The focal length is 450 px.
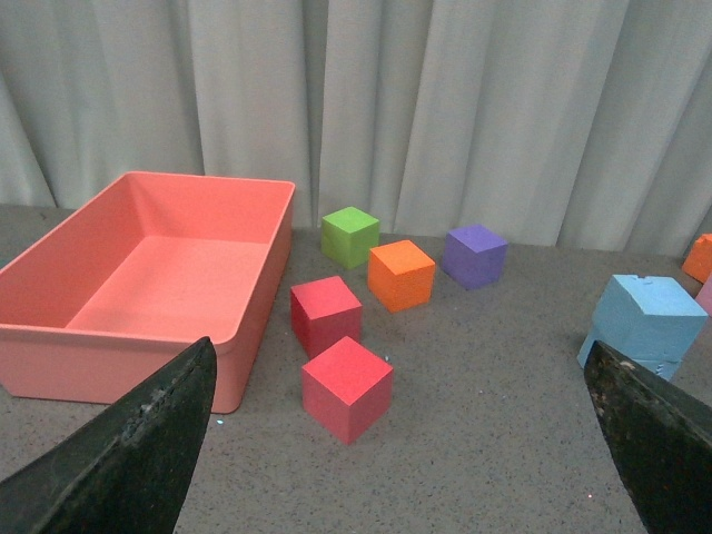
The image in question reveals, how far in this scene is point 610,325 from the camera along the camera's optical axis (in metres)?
0.440

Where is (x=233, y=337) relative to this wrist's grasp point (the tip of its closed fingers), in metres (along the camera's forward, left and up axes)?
(0.260, 0.110, -0.034)

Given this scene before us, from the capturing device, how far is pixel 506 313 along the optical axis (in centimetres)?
57.3

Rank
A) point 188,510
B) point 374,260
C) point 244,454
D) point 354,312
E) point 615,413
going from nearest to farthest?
point 615,413
point 188,510
point 244,454
point 354,312
point 374,260

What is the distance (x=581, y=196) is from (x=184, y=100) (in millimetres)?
632

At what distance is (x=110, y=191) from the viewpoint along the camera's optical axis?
0.594m

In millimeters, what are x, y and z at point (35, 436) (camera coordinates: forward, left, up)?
(392, 286, -145)

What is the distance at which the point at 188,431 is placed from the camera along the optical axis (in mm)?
86

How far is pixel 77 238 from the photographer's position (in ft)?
1.729

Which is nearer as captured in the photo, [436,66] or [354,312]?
[354,312]

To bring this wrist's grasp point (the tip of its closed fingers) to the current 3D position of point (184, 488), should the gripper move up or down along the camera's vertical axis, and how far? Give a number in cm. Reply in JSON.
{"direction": "down", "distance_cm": 2.4}

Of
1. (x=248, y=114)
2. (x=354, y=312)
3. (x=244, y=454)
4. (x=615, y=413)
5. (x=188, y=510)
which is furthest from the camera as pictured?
(x=248, y=114)

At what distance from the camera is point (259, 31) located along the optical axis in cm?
58.4

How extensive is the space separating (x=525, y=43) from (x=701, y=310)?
38.3cm

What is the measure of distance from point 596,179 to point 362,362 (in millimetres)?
506

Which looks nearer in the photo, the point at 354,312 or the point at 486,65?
the point at 354,312

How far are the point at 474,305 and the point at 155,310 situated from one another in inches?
15.93

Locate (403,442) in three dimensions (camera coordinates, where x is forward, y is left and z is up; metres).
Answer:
(0.406, -0.044, -0.155)

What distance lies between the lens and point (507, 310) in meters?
0.576

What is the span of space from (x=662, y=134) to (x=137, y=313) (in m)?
0.737

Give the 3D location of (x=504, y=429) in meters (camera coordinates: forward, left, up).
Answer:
(0.422, -0.143, -0.149)

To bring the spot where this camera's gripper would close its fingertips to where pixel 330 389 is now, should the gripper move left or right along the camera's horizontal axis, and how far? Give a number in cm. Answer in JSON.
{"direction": "left", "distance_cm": 3.1}

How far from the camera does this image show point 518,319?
56.1cm

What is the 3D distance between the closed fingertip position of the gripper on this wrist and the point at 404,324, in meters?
0.446

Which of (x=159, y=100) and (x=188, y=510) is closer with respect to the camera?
(x=188, y=510)

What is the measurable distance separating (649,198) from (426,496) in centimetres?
59.3

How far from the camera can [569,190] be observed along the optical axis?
0.681 metres
